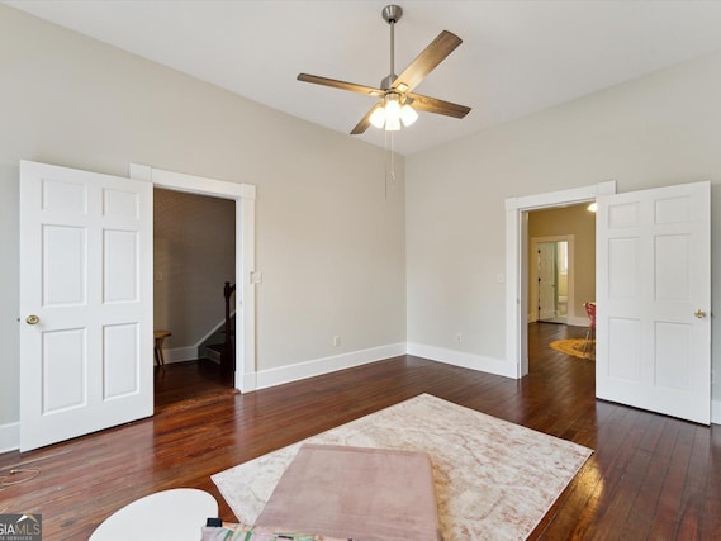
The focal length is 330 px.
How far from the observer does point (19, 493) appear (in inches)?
80.2

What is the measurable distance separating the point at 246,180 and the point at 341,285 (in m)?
1.84

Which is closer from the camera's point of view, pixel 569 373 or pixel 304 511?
pixel 304 511

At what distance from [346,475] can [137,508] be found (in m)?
1.00

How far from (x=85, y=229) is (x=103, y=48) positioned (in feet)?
5.31

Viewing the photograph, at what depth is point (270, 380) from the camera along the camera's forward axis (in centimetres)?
394

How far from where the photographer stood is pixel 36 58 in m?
2.67

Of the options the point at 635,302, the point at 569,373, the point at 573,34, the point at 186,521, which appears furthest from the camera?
the point at 569,373

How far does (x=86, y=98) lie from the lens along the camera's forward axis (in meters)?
2.88

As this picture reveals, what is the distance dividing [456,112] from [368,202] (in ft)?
8.04

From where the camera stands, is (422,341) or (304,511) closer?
(304,511)

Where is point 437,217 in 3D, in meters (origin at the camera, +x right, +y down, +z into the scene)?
(1.19, -0.82, 5.08)

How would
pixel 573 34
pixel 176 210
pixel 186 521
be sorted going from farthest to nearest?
pixel 176 210
pixel 573 34
pixel 186 521

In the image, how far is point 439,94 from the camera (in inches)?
139

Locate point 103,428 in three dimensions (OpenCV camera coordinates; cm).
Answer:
(-216, 133, 284)

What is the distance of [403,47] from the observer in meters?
2.83

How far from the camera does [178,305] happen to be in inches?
205

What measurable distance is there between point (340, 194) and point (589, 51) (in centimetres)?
304

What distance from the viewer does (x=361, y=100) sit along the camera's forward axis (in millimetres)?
3715

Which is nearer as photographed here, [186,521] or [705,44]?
[186,521]

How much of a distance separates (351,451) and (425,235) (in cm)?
374

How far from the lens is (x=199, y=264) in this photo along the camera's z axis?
5463 mm

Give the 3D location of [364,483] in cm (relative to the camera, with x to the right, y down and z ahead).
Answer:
(2, 116, 181)
